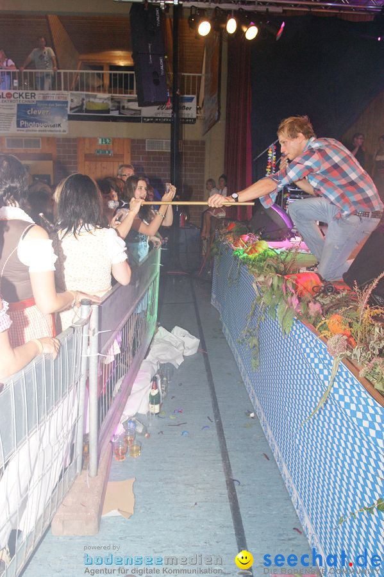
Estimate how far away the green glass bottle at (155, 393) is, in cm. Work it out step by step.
Endpoints: (155, 376), (155, 414)
True size ≈ 30.2 cm
Apparent size = 414 - 376 = 38 px
Focal length ≈ 430 px
Distance = focal length · true size / apparent size = 430 · 30.2 / 38 = 341.7 cm
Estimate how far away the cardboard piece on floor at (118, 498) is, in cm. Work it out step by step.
Endpoints: (126, 479), (126, 518)
True size ≈ 21.4 cm
Apparent size = 518 - 479 = 39 px
Distance = focal length · true size / apparent size = 430 · 21.4 / 39 = 235.9 cm
